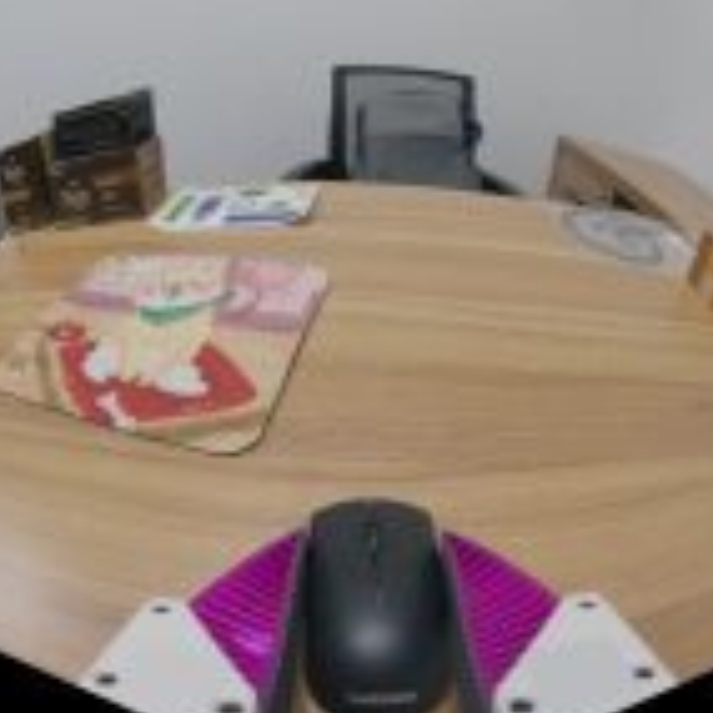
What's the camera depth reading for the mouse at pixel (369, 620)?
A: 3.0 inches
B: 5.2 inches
B: 5.2 inches
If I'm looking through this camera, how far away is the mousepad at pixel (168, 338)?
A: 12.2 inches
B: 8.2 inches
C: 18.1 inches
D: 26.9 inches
A: 12.2 inches
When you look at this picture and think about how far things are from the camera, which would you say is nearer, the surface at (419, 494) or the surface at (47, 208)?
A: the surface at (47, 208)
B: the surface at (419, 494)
B: the surface at (419, 494)
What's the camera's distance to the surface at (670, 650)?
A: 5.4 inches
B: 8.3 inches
A: 5.4 inches
